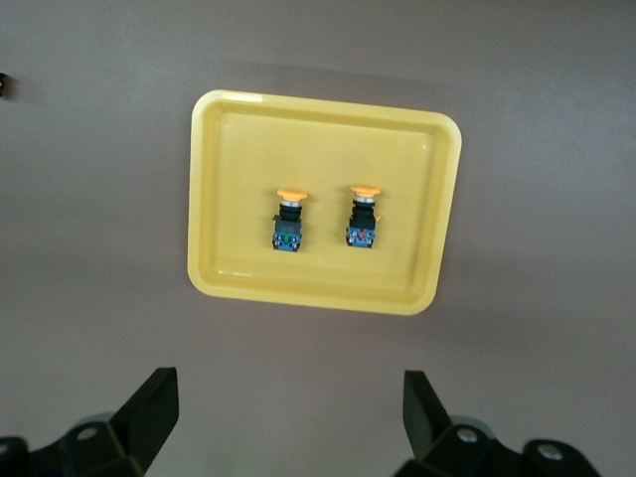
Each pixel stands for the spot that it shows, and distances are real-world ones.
I want to know how far the point at (x=211, y=110) is from the point at (x=149, y=323). Tell me briefly. roughly 12.5 inches
What is the distance between the camera and the point at (x=238, y=280)? Tell me briefly. Its depth is about 20.9 inches.
What's the distance from my viewpoint to the point at (x=163, y=223)? Tell me briefly. It's about 20.7 inches away.
I need to know if the point at (x=211, y=110) is closer than 9.3 inches to the camera. (Y/N) N.
Kindly provide the distance between the point at (x=322, y=243) and the point at (x=442, y=42). Tell me briefly. Looks like 11.6 inches.
How far does the camera sit from the point at (x=149, y=323)? Tell me briefly. 22.0 inches, roughly.
For the log: distance between the point at (x=163, y=223) and the point at (x=87, y=273)? Tell me briefly. Somewhere around 5.4 inches.
Can you tell how far the point at (x=442, y=42) is from the camera? Tell me briefly. 18.5 inches from the camera.
